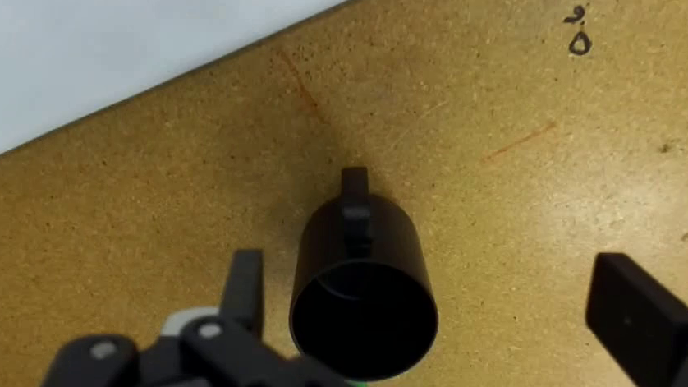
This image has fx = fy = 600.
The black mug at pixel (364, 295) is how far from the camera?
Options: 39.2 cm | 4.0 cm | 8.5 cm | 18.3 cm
39.2 cm
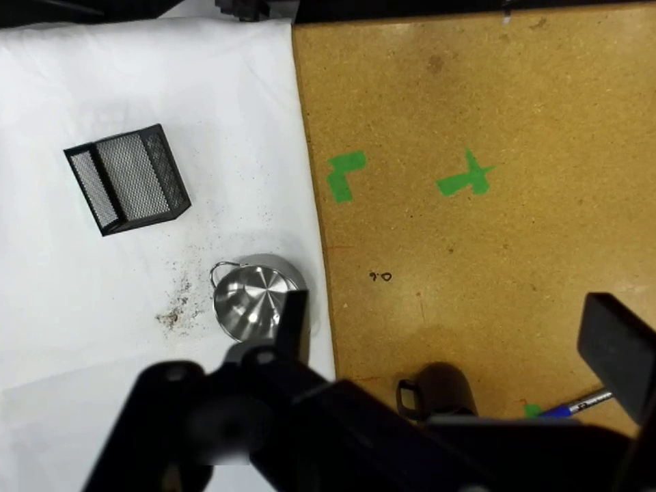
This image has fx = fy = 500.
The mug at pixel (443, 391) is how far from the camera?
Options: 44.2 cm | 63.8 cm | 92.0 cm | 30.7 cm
63.8 cm
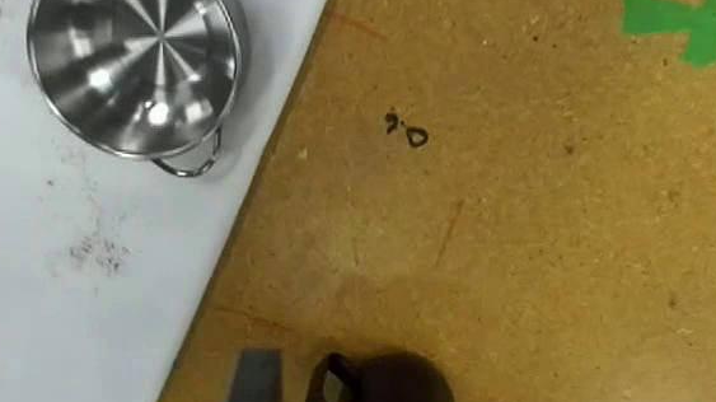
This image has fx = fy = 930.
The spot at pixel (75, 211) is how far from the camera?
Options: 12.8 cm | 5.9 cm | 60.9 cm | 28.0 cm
60.9 cm
